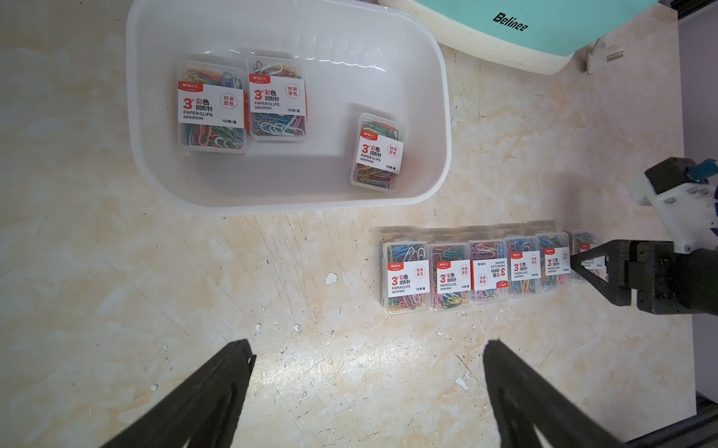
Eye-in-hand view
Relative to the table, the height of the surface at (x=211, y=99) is 2.9 cm.
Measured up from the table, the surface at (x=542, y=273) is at 2.3 cm.
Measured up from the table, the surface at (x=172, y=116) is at 2.6 cm.
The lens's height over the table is 25.9 cm.
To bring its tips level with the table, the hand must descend 16.7 cm.
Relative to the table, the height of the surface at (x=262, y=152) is 0.0 cm.
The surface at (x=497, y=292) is 2.4 cm above the table.
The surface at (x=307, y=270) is 0.0 cm above the table.
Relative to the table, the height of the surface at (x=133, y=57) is 6.6 cm.
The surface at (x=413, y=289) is 2.6 cm above the table.
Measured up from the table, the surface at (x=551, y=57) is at 3.1 cm.
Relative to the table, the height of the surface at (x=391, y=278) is 2.6 cm.
